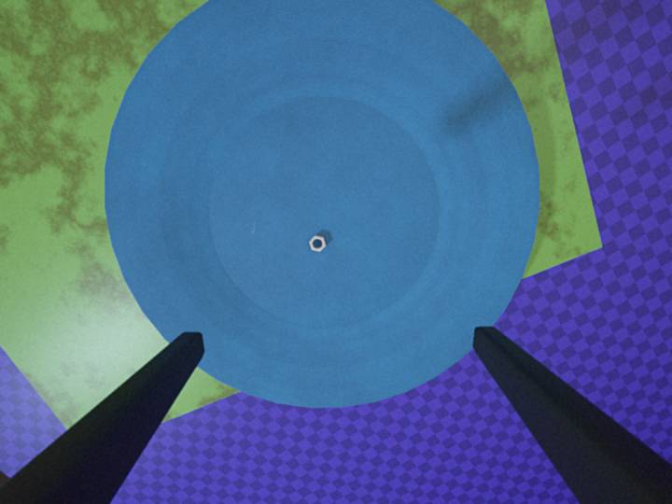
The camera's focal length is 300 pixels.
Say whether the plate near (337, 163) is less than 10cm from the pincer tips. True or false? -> false
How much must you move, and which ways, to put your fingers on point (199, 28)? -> left by 7.4cm, up by 12.5cm, forward by 10.4cm
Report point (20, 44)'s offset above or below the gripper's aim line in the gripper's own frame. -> up by 12.3cm
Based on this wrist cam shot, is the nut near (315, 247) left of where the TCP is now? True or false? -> true
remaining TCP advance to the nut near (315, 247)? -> 11.1cm
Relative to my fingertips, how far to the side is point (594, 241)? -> right by 18.1cm
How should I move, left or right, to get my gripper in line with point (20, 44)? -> left
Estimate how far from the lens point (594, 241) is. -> 21.3cm
